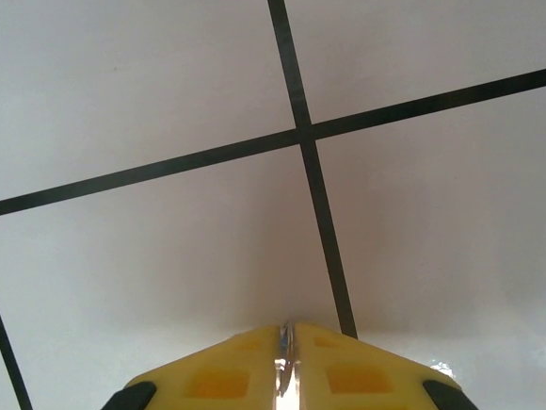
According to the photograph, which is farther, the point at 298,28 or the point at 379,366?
the point at 298,28

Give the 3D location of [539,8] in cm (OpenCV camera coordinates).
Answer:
(6.2, -4.6, 8.4)

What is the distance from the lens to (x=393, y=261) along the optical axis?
0.096 m

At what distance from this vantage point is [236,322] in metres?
0.103

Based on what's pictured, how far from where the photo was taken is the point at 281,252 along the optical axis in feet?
0.324

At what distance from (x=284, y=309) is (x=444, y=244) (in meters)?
0.045

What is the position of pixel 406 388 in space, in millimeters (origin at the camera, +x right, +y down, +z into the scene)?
(22, 30, 60)

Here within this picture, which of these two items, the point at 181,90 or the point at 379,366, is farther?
the point at 181,90

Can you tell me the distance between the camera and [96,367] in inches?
4.29

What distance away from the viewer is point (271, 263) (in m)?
0.099

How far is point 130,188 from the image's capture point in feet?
0.328

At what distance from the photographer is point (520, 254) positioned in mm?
93

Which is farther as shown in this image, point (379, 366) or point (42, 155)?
point (42, 155)

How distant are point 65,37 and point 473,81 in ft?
0.338

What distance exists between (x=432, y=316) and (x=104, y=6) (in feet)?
0.382

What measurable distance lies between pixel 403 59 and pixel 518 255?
57 mm

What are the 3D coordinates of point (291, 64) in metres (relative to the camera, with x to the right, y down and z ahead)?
(0.005, -0.035, 0.091)

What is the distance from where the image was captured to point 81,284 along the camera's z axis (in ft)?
0.346

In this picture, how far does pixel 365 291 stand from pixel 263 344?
34mm

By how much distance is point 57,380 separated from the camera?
0.364 ft
